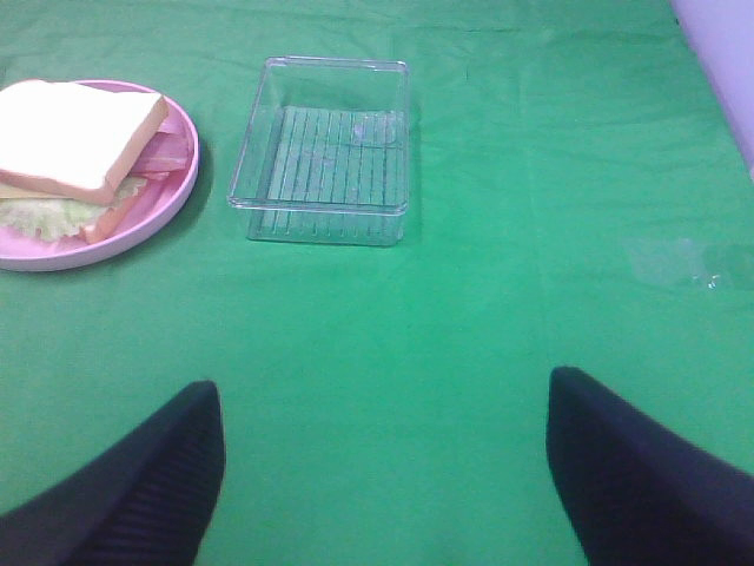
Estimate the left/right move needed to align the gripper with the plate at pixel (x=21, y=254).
Left 24.5cm.
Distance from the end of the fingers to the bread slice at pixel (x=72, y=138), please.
41.1cm.
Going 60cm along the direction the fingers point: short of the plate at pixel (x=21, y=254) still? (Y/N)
N.
